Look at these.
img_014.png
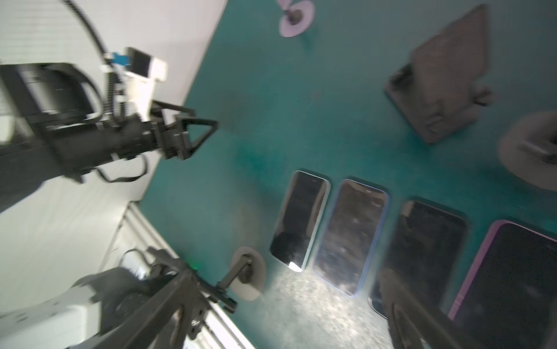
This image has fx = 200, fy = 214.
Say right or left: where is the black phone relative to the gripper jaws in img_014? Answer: Right.
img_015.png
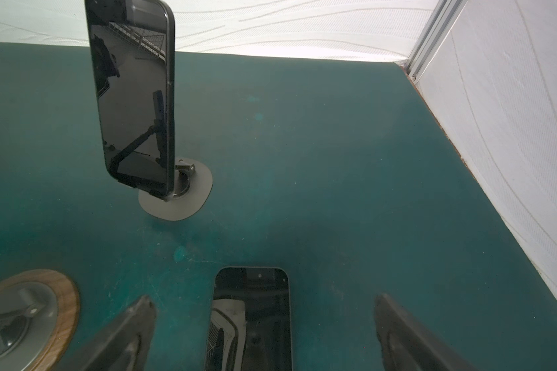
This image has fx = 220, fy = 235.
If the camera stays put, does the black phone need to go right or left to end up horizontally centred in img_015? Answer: Right.
